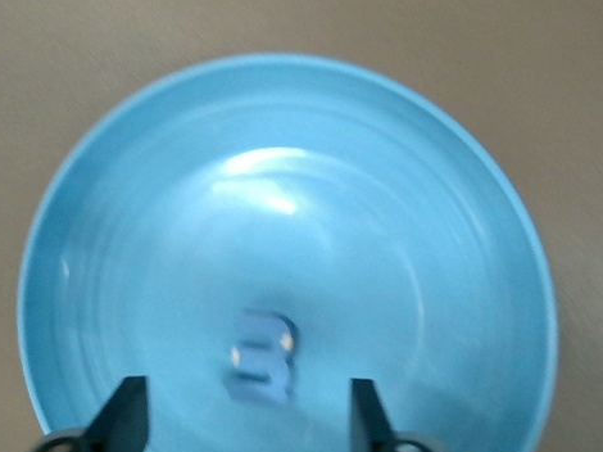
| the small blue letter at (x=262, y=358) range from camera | 0.19 m |
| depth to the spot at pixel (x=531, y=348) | 0.17 m |
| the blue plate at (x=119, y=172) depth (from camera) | 0.19 m |
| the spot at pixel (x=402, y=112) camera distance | 0.18 m |
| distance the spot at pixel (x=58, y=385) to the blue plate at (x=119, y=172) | 0.09 m |
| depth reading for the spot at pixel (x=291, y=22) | 0.20 m |
